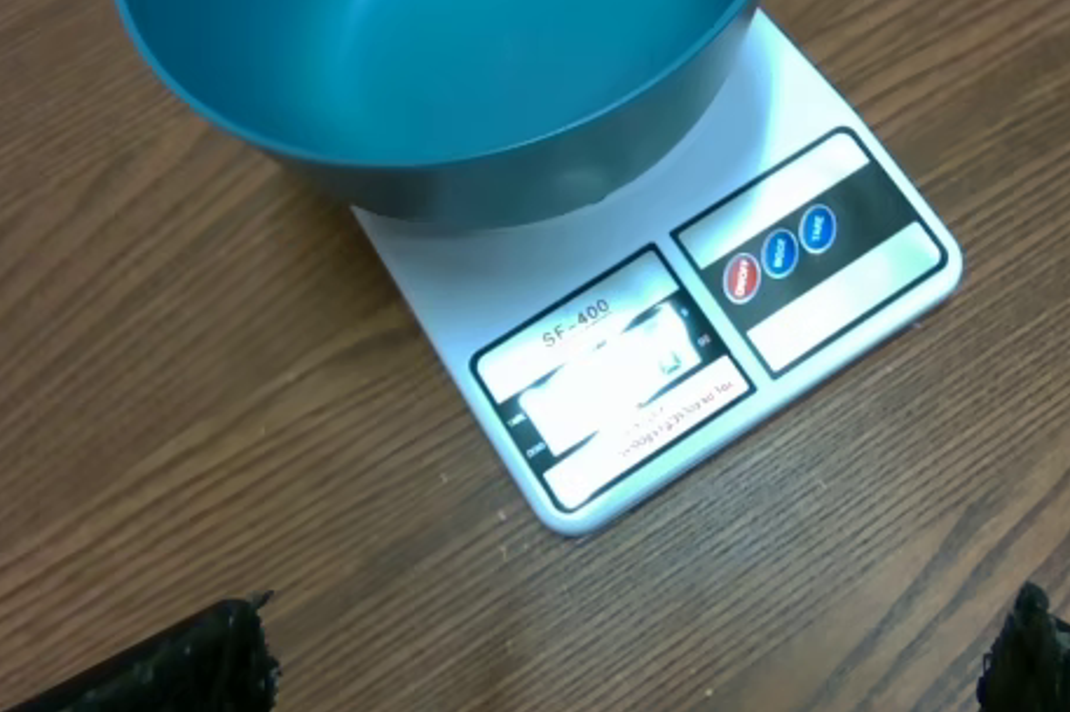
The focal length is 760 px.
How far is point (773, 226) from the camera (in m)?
0.236
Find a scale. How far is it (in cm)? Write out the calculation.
Pixel: (635, 319)
Edge pixels: (456, 383), (865, 126)
Apparent span = sqrt((865 - 456)**2 + (383 - 126)**2) = 483 px
Actual span ~ 15.2 cm
Depth = focal length * actual span / apparent span = 760 * 15.2 / 483 = 23.9 cm
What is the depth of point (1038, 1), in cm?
27.8
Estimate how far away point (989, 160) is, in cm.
25.9
